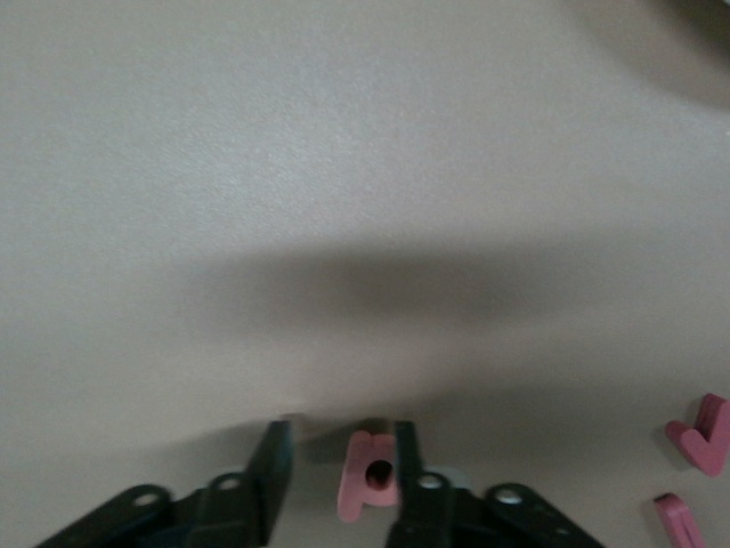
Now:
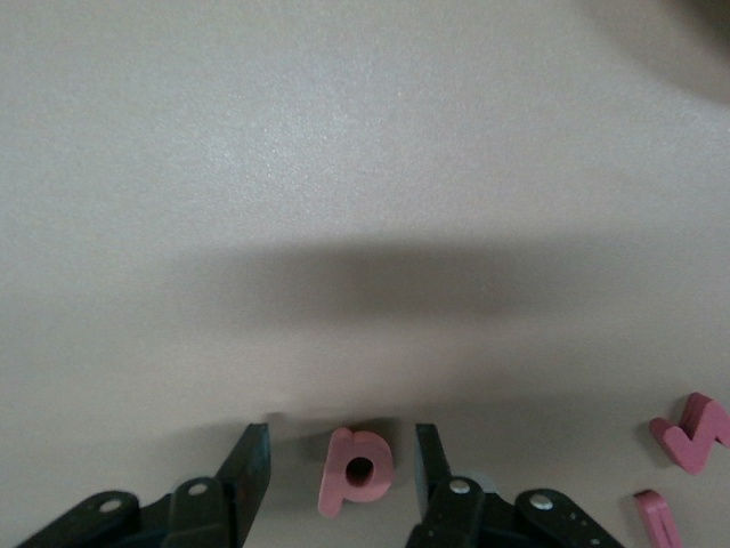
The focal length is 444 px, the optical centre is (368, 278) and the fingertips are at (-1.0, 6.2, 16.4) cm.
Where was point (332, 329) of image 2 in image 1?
[343, 333]
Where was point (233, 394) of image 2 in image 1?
[250, 396]
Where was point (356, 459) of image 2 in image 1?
[376, 462]
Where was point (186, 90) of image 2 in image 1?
[189, 120]
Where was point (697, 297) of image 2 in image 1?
[704, 298]
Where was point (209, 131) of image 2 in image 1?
[214, 159]
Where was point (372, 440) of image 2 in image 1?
[390, 442]
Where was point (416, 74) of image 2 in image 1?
[417, 94]
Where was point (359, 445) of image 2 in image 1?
[379, 448]
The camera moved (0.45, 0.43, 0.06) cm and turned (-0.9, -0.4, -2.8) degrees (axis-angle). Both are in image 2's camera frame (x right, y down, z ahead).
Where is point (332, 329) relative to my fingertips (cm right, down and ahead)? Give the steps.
Match in image 1: (343, 333)
Lens distortion: small
Without the rotation = (343, 333) rotated by (0.9, 0.4, 2.8) degrees = (344, 325)
Parallax in x = 344 - 332 = 12 px
Pixels from centre = 344 - 368 = -24 px
Depth = (focal length * move right - pixels from centre * move ahead) / parallax = (444 * 0.45 - (-24) * 0.06) / 12 = (199.8 - (-1.44)) / 12 = 201.24 / 12 = 16.8 cm
Right of the camera = (x - centre x) * depth / focal length = (332 - 368) * 16.8 / 444 = -1.4 cm
Down from the camera = (y - centre y) * depth / focal length = (329 - 278) * 16.8 / 444 = 1.9 cm
From the fingertips = (right, down, depth) - fingertips = (-1.4, 1.9, 16.8) - (-1.0, 6.2, 16.4) = (-0.4, -4.3, 0.4) cm
If I closed now, would that point be between the fingertips? no
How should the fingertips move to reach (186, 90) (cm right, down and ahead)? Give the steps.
Match in image 1: (189, 120)
Lens distortion: small
Without the rotation = (189, 120) rotated by (0.9, 0.4, 2.8) degrees = (200, 104)
Parallax in x = 200 - 186 = 14 px
Pixels from centre = 200 - 368 = -168 px
Depth = (focal length * move right - pixels from centre * move ahead) / parallax = (444 * 0.45 - (-168) * 0.06) / 14 = (199.8 - (-10.08)) / 14 = 209.88 / 14 = 15.0 cm
Right of the camera = (x - centre x) * depth / focal length = (186 - 368) * 15.0 / 444 = -6.1 cm
Down from the camera = (y - centre y) * depth / focal length = (90 - 278) * 15.0 / 444 = -6.4 cm
From the fingertips = (right, down, depth) - fingertips = (-6.1, -6.4, 15.0) - (-1.0, 6.2, 16.4) = (-5.1, -12.6, -1.4) cm
If I closed now, would that point be between the fingertips? no
